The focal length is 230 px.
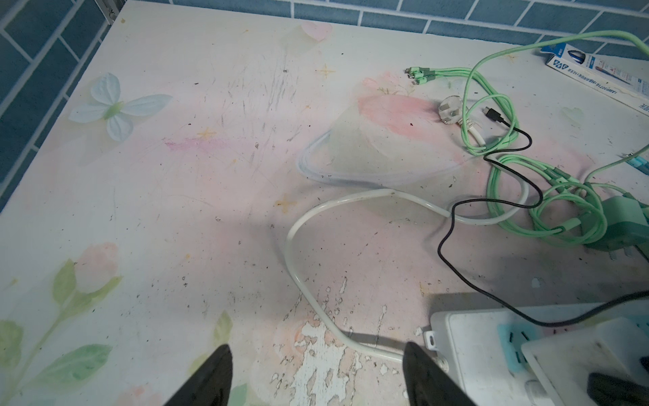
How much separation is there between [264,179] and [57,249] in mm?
215

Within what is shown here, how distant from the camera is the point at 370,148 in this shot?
11.82 inches

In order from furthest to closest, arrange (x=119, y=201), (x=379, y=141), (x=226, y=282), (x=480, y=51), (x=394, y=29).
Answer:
(x=394, y=29) > (x=480, y=51) > (x=379, y=141) > (x=119, y=201) > (x=226, y=282)

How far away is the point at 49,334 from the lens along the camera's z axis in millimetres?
201

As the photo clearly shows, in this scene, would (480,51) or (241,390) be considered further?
(480,51)

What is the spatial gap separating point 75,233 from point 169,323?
14.0 cm

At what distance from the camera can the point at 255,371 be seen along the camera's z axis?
0.201 metres

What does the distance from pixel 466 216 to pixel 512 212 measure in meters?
0.049

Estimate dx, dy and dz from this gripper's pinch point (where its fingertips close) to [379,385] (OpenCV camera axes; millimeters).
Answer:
(58, 85, 109)

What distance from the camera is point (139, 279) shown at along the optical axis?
0.731ft

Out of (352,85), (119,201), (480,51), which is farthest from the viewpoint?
(480,51)

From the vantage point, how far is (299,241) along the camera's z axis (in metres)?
0.247

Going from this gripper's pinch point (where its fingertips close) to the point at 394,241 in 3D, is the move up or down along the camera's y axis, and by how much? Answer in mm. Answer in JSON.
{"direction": "up", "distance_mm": 30}

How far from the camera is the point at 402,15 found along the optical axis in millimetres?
413

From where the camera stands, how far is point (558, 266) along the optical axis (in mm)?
258

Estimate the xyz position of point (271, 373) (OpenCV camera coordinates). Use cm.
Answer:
(-3.9, 12.5, 20.1)

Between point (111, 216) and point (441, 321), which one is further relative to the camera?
point (111, 216)

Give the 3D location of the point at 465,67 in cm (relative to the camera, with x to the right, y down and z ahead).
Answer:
(23.9, -22.9, 36.2)

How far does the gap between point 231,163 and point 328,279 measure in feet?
0.569

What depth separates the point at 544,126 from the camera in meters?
0.339

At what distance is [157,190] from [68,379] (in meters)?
0.173

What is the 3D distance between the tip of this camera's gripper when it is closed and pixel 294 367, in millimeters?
132

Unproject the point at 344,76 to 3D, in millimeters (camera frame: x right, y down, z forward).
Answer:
(45, -207, 348)

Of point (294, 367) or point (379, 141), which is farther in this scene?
point (379, 141)

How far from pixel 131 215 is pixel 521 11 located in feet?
2.192

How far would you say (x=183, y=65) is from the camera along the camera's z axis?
0.335 meters

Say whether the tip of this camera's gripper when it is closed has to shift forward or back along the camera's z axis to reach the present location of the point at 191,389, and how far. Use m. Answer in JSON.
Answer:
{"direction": "back", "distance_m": 0.024}
